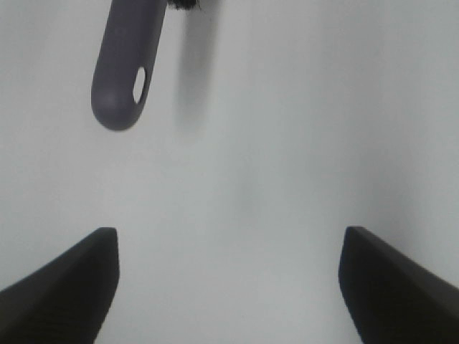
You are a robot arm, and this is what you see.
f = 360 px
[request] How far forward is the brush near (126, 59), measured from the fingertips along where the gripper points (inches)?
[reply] 4.7 inches.
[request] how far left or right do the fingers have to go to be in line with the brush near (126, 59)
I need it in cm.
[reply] Left: 5.8 centimeters.
